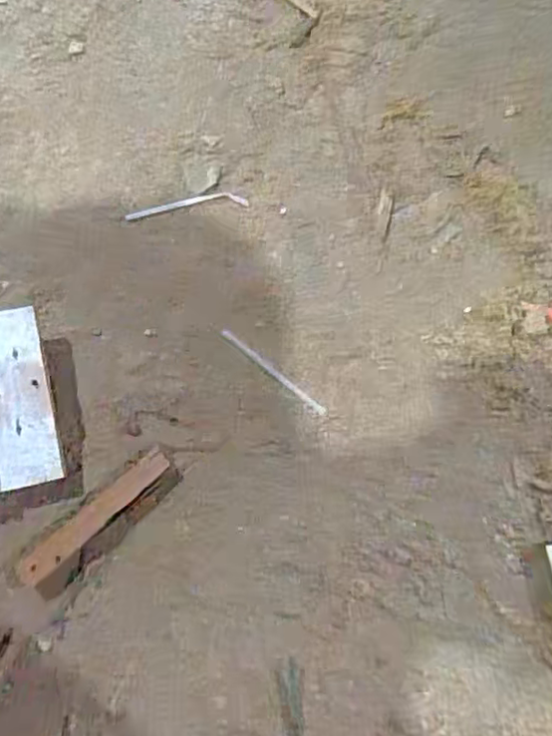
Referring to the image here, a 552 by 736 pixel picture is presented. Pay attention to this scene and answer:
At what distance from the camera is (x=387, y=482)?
1.555ft

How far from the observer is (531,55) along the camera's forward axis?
1.655ft

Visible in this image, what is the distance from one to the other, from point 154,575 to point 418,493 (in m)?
0.19

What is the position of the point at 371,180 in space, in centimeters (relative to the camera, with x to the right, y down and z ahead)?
(7.8, -15.8, 50.1)

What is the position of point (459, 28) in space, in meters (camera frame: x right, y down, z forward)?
(0.163, -0.302, 0.514)

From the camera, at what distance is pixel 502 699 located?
1.532 feet

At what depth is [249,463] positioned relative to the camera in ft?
1.57

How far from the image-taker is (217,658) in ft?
1.51

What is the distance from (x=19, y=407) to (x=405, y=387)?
0.28 meters

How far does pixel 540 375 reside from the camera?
0.48 meters

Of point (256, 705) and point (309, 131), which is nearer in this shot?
point (256, 705)

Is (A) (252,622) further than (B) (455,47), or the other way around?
(B) (455,47)

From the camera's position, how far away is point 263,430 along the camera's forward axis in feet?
1.58

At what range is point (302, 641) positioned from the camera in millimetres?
463

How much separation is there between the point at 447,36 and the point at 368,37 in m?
0.07

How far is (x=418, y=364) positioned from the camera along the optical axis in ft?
1.59

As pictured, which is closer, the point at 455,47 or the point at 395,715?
the point at 395,715

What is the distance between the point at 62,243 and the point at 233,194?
0.15m

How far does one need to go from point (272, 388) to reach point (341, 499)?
9.2 cm

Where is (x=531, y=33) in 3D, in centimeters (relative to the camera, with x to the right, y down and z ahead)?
(22.2, -29.1, 50.5)
